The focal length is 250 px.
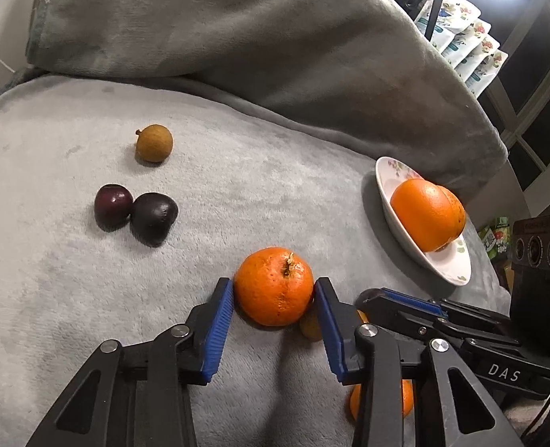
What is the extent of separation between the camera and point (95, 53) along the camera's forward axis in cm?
15.1

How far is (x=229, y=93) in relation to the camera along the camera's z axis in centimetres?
24.1

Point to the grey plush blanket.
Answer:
[60,275]

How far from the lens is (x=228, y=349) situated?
106mm

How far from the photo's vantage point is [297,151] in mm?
240

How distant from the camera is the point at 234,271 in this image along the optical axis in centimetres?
13.5

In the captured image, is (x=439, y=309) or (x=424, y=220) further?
(x=424, y=220)

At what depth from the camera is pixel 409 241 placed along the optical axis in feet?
0.614

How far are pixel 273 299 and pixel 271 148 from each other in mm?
154

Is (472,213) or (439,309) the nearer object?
(439,309)

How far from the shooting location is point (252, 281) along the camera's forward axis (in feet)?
0.368

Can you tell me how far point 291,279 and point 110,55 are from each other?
0.862 ft

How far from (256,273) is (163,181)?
89 millimetres

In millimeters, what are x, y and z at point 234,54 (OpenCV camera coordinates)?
(-39, -163, 194)

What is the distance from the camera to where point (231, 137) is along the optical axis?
8.04 inches

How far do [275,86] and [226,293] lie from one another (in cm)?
23.4

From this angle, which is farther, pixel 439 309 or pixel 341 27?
pixel 341 27

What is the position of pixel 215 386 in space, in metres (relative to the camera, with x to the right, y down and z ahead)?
(-0.027, 0.075, 0.092)
